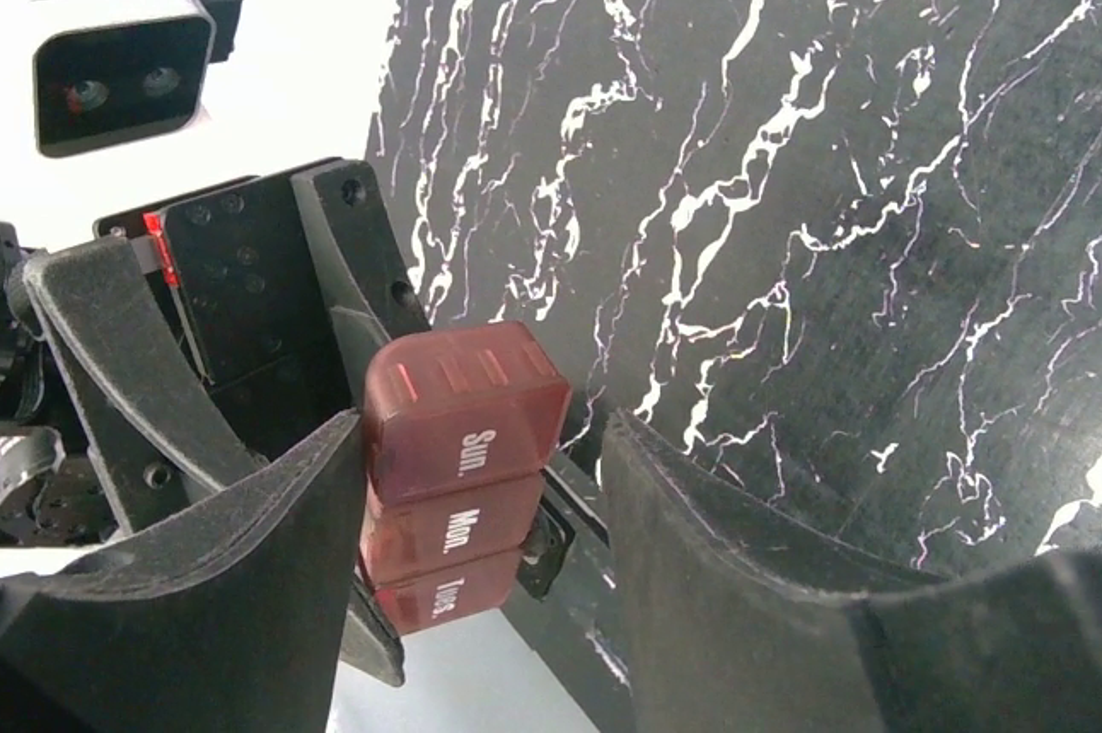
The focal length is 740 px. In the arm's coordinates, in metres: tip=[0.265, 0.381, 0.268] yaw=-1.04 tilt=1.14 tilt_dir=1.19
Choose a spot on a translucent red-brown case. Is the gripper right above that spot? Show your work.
Translucent red-brown case: pixel (468, 392)
Going straight down, the gripper lands at: (486, 425)
Gap right in the picture: about 0.005 m (measured parallel to the ground, though from here the point appears left of the landing spot)
Gap up in the picture: about 0.008 m
Picture right, in the arm's axes = (cos(yaw), sin(yaw)) = (cos(-1.04), sin(-1.04)) = (0.506, -0.862)
Picture up, in the arm's axes = (-sin(yaw), cos(yaw)) = (0.862, 0.506)
Move = gap right * picture right + gap up * picture up = 0.005 * (0.506, -0.862) + 0.008 * (0.862, 0.506) = (0.009, 0.000) m
Target = tip + move = (0.265, 0.381) + (0.009, 0.000) = (0.274, 0.381) m
Length of the move = sqrt(0.009^2 + 0.000^2) = 0.009 m
Lined up (within 0.02 m)? 0.009 < 0.02, so yes
